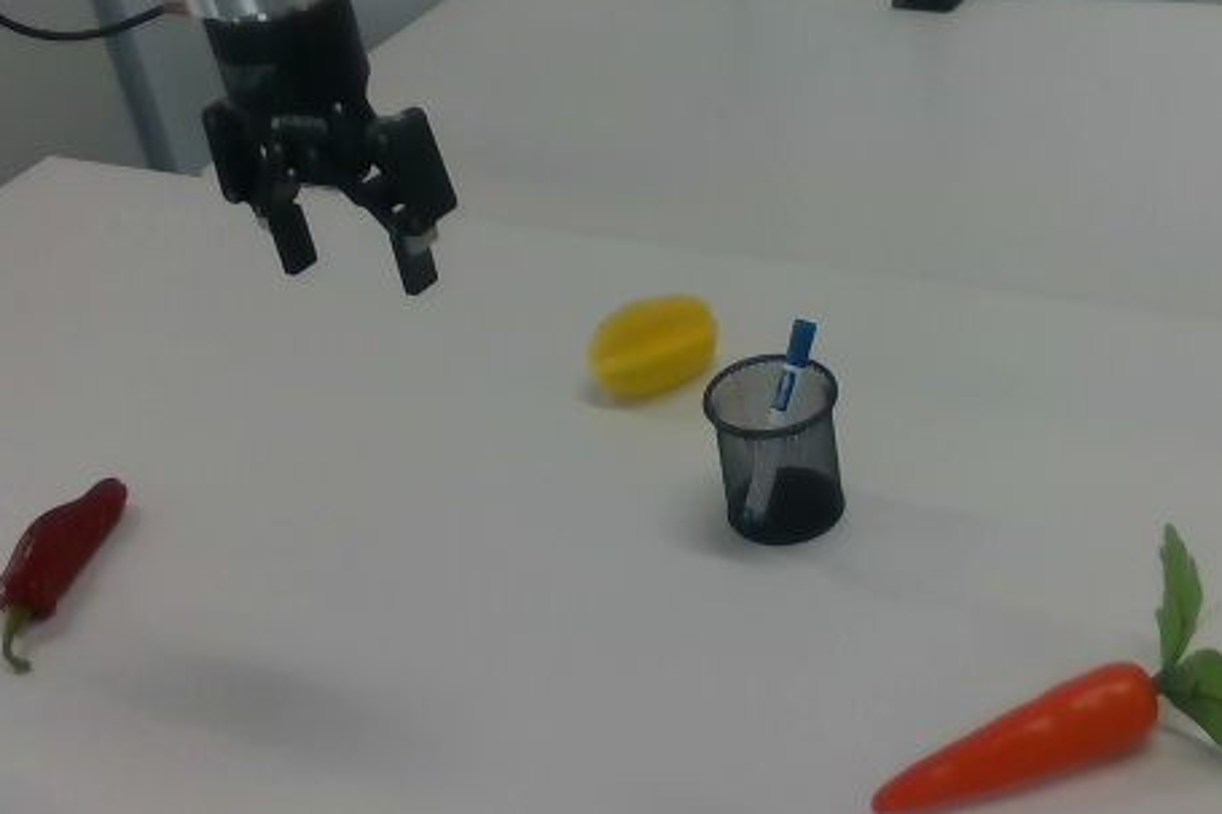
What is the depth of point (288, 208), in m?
0.928
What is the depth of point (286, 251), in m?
0.929
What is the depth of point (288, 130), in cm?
87.1
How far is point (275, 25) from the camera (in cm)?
82.1
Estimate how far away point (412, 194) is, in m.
0.844
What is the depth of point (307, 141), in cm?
86.7
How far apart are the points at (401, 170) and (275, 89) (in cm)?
7.4
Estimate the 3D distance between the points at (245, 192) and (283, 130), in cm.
6.7
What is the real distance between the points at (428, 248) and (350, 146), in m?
0.070
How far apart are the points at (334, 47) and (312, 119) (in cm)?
4.5
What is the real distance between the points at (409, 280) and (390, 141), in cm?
8.7
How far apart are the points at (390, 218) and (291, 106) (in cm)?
7.8
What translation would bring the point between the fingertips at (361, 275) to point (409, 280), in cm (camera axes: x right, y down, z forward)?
3.4, 0.4, -3.8
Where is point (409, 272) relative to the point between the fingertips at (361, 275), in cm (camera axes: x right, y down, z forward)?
3.4, 0.0, -3.9
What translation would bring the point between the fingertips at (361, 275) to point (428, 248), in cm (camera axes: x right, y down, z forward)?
4.5, -1.3, -4.0
